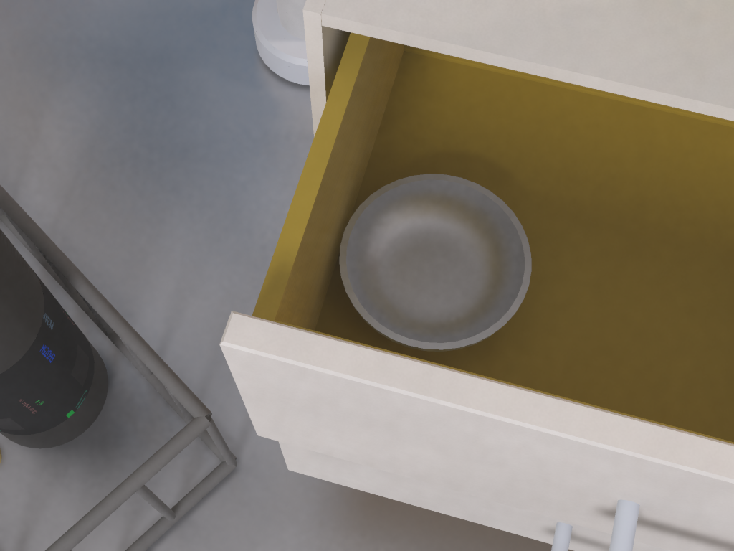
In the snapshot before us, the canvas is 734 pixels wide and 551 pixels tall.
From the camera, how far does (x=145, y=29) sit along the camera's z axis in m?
0.83

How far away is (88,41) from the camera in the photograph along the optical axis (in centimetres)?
82.8

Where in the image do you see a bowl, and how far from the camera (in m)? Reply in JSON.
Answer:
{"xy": [435, 262], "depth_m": 0.444}

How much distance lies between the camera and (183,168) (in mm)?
780

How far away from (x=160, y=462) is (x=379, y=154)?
225 millimetres

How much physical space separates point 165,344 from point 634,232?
1.283ft

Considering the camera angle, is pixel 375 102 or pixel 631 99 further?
pixel 631 99

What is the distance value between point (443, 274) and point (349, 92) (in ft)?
0.35

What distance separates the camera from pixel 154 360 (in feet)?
1.90

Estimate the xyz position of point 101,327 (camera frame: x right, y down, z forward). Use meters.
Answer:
(-0.198, 0.039, 0.715)

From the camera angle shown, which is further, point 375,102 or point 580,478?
point 375,102

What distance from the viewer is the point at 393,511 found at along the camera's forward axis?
2.207 feet

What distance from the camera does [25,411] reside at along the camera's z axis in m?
0.61

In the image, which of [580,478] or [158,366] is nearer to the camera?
[580,478]

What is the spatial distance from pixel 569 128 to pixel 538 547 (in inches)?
12.64

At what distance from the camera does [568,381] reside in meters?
0.43

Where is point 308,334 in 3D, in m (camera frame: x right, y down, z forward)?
(-0.019, 0.019, 0.306)

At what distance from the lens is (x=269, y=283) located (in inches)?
13.31
